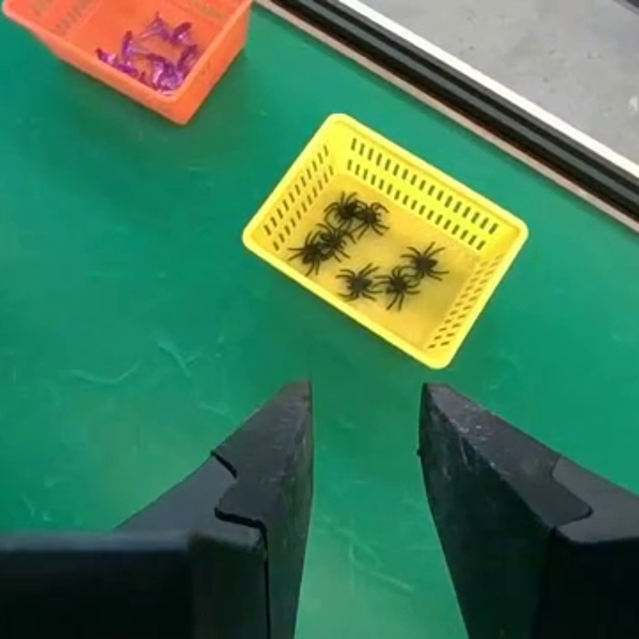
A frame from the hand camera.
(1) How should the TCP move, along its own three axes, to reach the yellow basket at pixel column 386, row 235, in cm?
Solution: 3.2 centimetres to the right, 3.7 centimetres down, 32.4 centimetres forward.
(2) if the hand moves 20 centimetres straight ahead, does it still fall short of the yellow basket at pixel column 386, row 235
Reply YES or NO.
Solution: YES.
